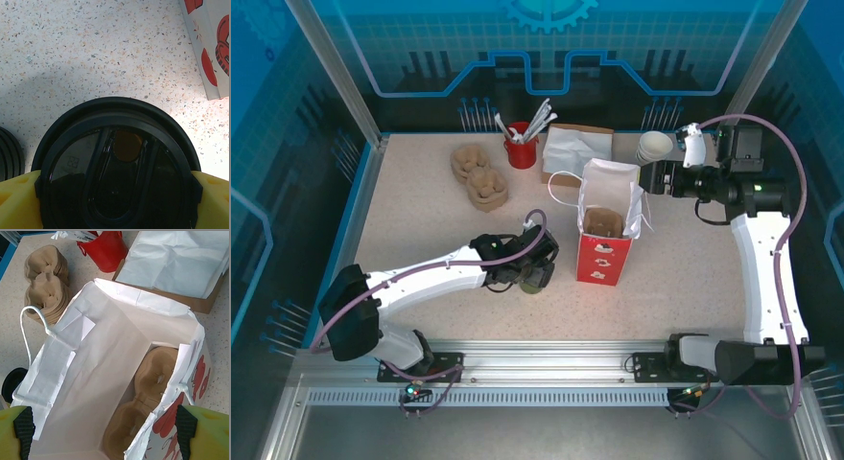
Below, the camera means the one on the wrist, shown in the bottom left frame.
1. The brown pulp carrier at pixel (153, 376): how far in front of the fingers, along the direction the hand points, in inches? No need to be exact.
10
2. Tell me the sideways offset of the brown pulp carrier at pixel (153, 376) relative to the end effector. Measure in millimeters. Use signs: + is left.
-95
